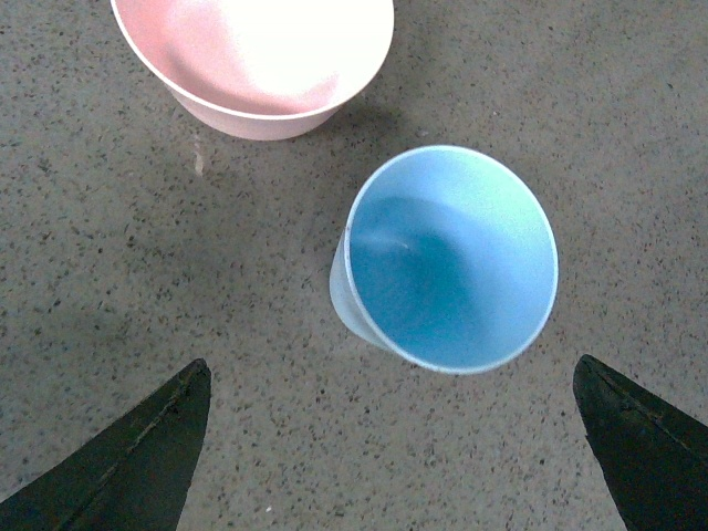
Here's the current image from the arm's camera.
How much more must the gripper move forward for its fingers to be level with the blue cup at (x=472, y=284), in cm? 8.4 cm.
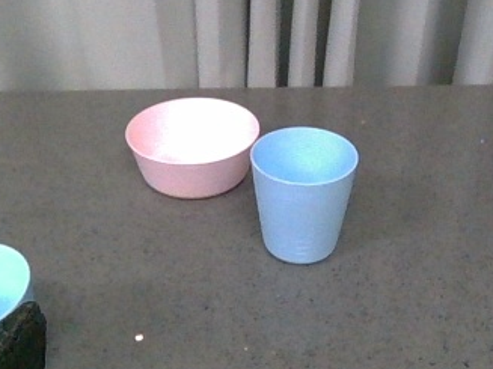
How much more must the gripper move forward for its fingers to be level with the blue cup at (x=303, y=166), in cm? 33.9 cm.
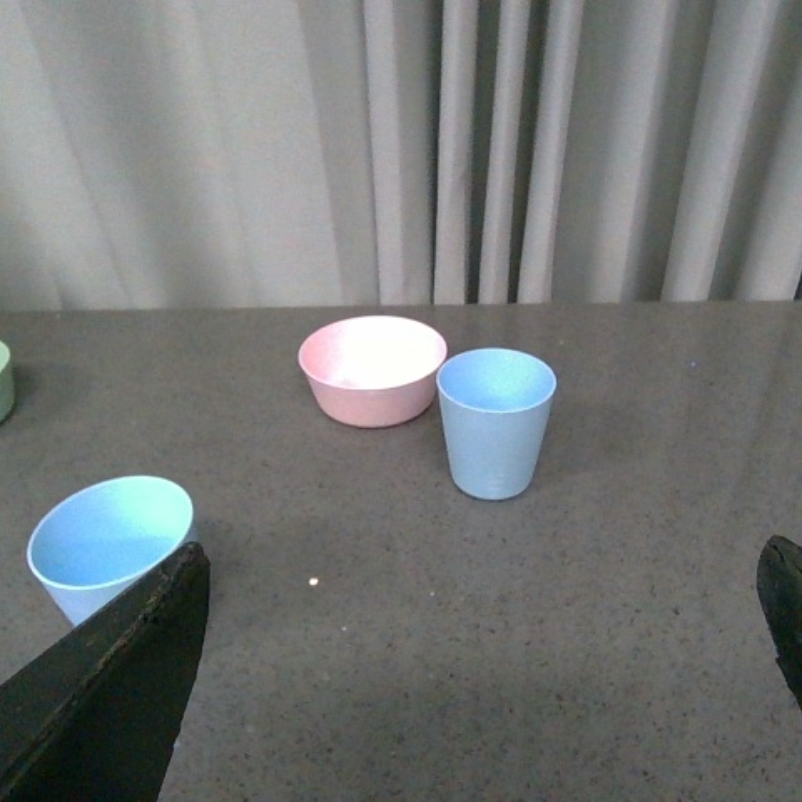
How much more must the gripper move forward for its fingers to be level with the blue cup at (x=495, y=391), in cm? 33.9 cm.
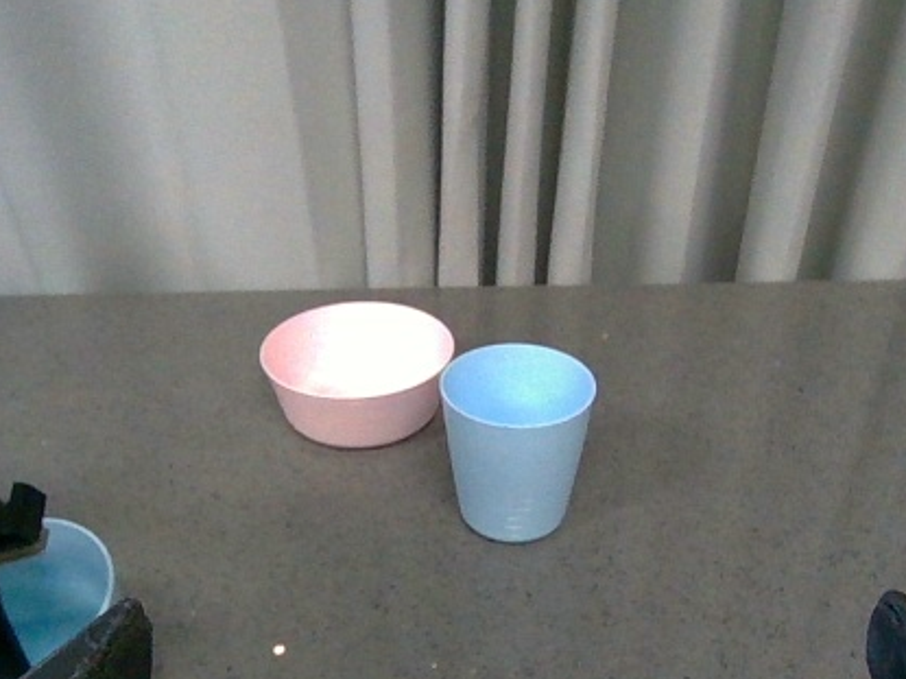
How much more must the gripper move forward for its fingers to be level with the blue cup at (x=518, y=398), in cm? 34.0 cm.
